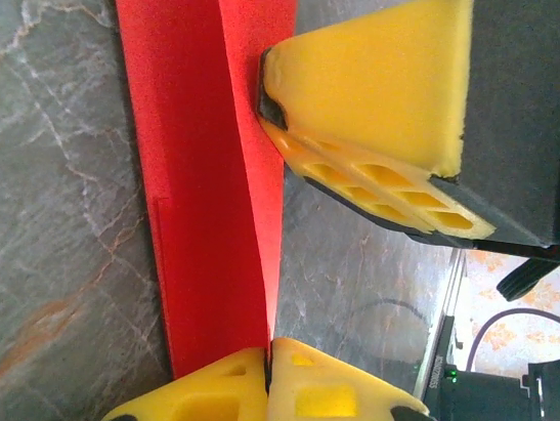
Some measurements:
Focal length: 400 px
How far does the paper at [209, 172] lie from the point of view of this shot, in m?
roughly 0.088 m

How far does pixel [390, 297] lie from the point of view of this shot, in m?
roughly 0.248 m

How far does pixel [392, 0] lie from the point of view of this shot, in m?
roughly 0.280 m

How far does pixel [291, 85] lie from the point of view of this shot, in m?
roughly 0.077 m

How far does pixel [305, 414] lie from the point of view of this shot, in m?
roughly 0.070 m

How far does pixel [211, 350] lie from the point of view of this shot, in m?
roughly 0.090 m

What is the distance between the camera and pixel [500, 133], in m?
roughly 0.078 m

Is the separation between pixel [441, 191] and the camera under 0.1 m? Reply YES or NO.
YES

